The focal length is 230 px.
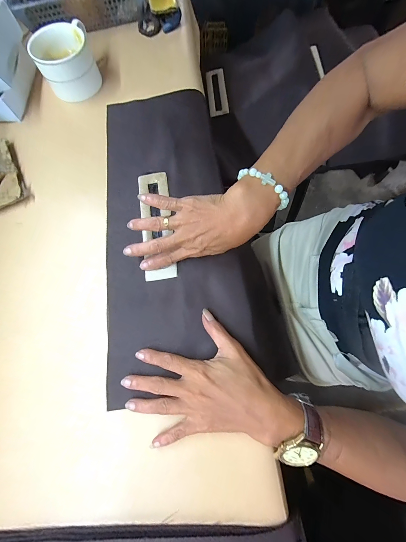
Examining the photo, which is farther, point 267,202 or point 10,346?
point 10,346

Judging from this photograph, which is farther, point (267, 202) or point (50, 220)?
point (50, 220)

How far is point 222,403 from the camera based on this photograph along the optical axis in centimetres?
22.6

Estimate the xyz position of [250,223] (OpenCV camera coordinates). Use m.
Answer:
(0.048, -0.048, 0.238)

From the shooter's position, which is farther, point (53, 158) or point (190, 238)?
point (53, 158)

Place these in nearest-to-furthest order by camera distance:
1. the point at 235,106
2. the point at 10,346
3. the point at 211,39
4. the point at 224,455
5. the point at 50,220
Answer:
1. the point at 224,455
2. the point at 10,346
3. the point at 50,220
4. the point at 235,106
5. the point at 211,39

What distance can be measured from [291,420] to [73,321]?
31.1cm

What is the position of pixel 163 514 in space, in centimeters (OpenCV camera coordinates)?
(-3.9, 23.9, 23.0)

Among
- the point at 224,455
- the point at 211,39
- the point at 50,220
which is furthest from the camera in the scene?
the point at 211,39

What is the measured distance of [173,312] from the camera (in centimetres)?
28.5

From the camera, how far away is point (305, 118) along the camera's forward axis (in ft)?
0.798

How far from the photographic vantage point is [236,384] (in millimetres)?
229

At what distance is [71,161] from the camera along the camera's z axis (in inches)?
14.37

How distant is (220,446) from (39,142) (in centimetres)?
50.5

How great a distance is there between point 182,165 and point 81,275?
0.227 metres

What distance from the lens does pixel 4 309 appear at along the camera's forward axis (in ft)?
1.045

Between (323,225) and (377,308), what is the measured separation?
197 millimetres

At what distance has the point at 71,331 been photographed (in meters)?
0.343

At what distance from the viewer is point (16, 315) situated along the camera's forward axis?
322 millimetres

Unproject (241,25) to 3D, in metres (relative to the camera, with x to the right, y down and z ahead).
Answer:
(0.120, -0.769, 0.735)

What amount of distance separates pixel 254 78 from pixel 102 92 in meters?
0.338

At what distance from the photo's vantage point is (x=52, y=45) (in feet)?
1.197

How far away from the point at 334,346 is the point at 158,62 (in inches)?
21.85
